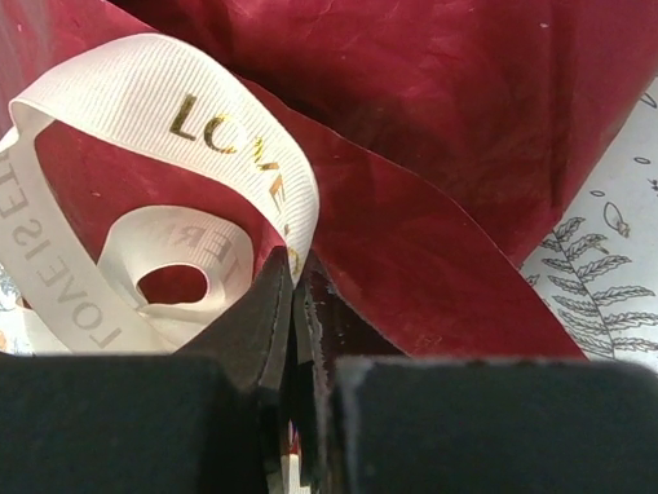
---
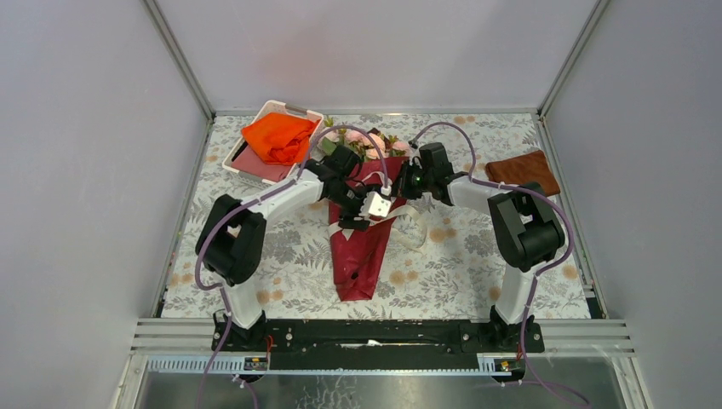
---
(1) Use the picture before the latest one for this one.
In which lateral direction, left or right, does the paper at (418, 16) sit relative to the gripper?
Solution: right
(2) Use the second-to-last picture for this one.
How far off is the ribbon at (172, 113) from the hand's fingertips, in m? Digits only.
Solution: 0.052
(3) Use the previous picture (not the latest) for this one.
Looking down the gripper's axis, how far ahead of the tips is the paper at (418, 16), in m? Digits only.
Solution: 0.020
